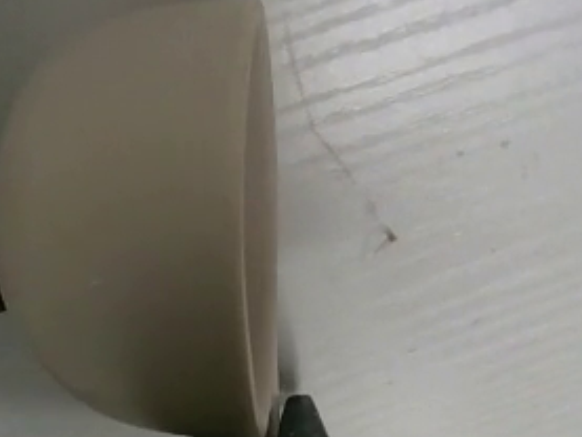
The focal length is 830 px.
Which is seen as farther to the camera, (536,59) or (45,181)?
(536,59)

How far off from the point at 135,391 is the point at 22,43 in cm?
4.7

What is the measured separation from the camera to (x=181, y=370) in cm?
9.2

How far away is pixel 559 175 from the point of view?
13.6 cm

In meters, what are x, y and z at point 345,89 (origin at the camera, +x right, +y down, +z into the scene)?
(0.008, -0.018, 0.120)

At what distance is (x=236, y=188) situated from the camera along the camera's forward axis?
0.087 metres

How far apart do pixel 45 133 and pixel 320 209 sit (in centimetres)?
5.1

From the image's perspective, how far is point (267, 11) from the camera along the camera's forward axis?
0.365ft

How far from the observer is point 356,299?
0.143 metres

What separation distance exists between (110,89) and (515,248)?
8.0 centimetres

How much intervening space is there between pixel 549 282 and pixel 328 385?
4.5 cm

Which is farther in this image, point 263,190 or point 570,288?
point 570,288

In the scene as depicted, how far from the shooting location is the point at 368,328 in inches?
5.83

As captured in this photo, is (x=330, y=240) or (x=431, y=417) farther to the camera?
(x=431, y=417)

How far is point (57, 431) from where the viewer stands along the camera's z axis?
14.8 centimetres

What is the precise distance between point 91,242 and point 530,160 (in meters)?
0.075

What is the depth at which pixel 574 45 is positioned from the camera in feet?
0.402

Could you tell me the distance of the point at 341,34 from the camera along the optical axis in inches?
4.53

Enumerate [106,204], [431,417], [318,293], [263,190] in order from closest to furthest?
[106,204], [263,190], [318,293], [431,417]

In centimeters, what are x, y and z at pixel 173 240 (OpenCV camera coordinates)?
(-1.2, 0.2, 8.7)

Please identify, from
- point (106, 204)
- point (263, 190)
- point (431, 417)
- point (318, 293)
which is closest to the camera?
point (106, 204)

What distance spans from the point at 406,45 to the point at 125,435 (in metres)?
0.086

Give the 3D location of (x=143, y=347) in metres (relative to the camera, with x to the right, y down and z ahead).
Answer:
(-0.016, 0.014, 0.091)
